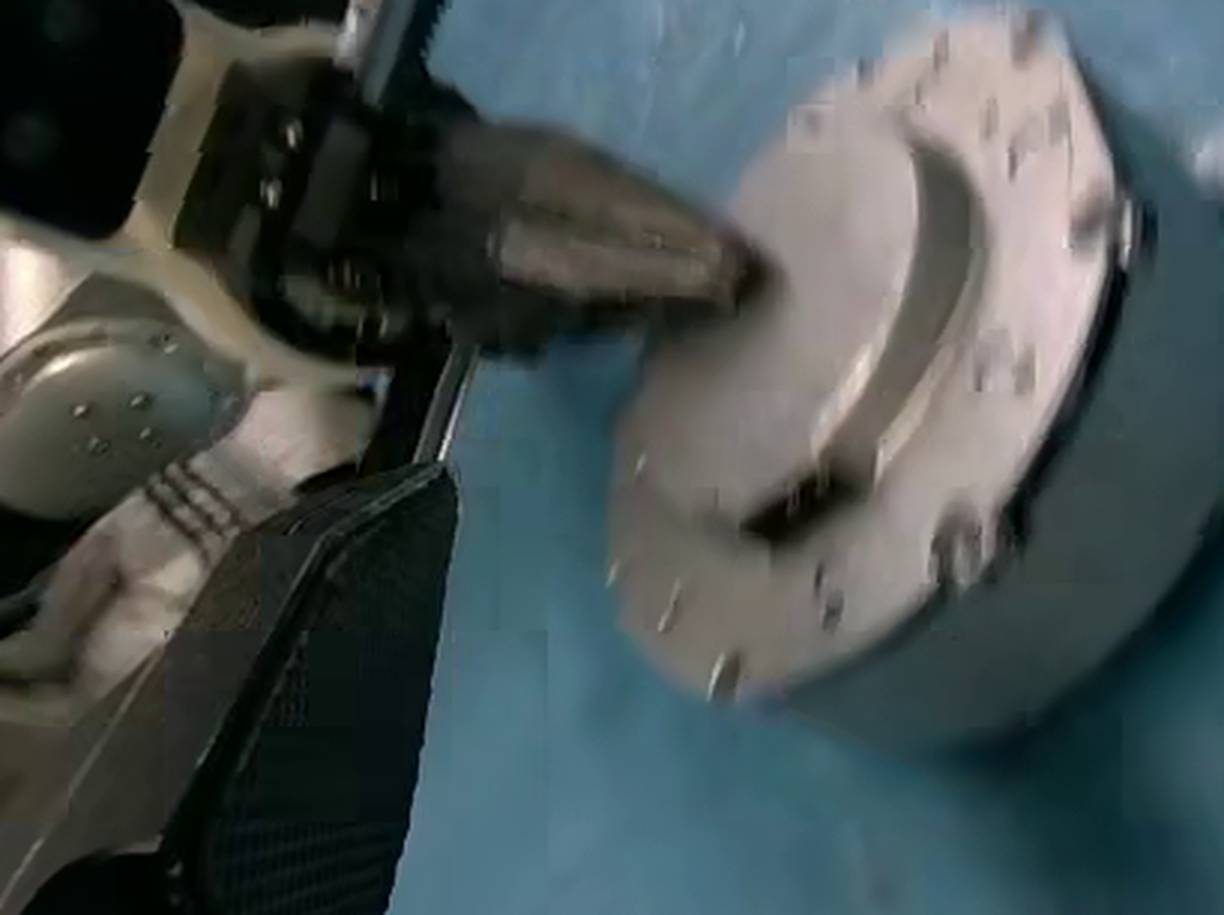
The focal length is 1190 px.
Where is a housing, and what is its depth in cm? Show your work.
Pixel: (1141, 453)
Opposite edges: (800, 716), (1100, 104)
Span in the image = √((1100 - 800)² + (716 - 104)²) = 682 px
True span ≈ 7.5 cm
Distance = focal length · true span / span in the image = 1190 · 7.5 / 682 = 13.1 cm
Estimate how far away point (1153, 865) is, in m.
0.131
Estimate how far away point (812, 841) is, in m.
0.168
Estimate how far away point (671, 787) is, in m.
0.194
